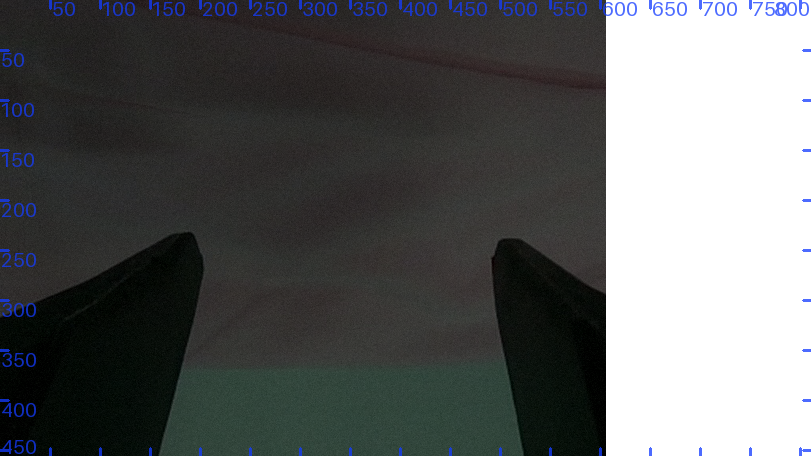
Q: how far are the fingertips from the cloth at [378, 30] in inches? The cloth at [378, 30] is 2.2 in away.
